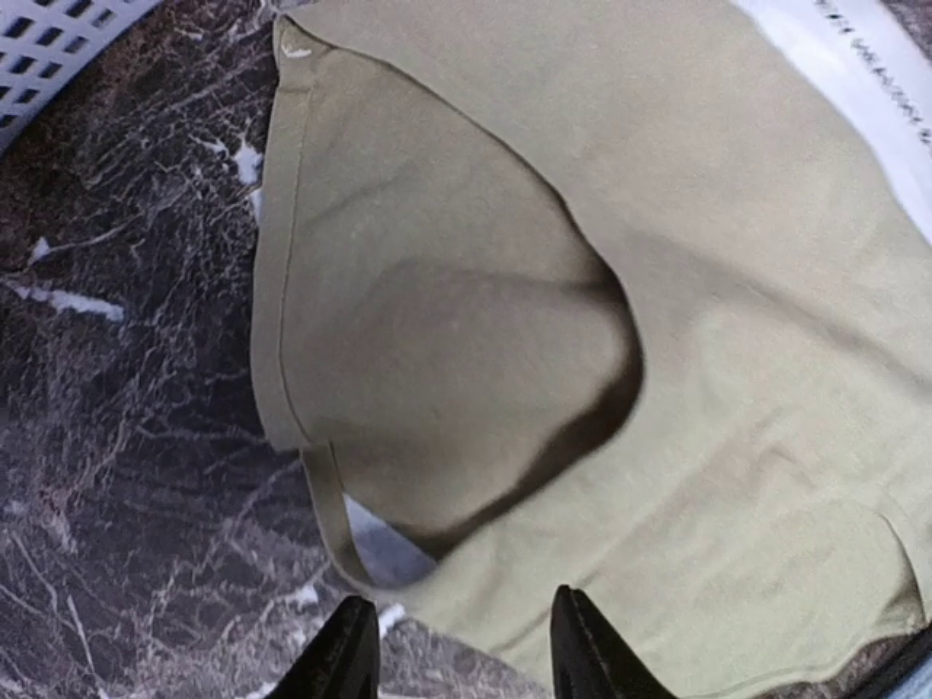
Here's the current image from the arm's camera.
Operator: Sideways distance, fingertips to the olive cloth near 733,491?
Robot: My estimate is 0.085m right.
